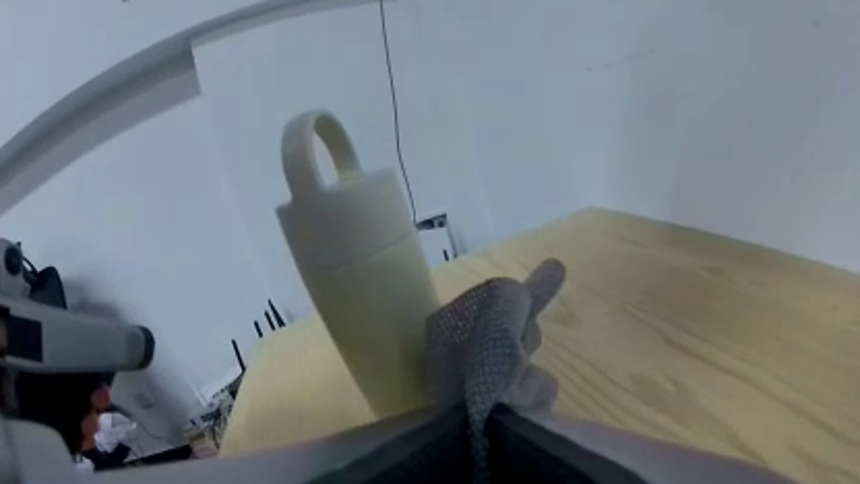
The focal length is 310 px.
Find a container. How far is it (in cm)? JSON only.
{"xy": [354, 274], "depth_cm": 12.1}
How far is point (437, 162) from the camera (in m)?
1.041
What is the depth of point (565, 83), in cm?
50.7
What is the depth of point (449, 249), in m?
0.965
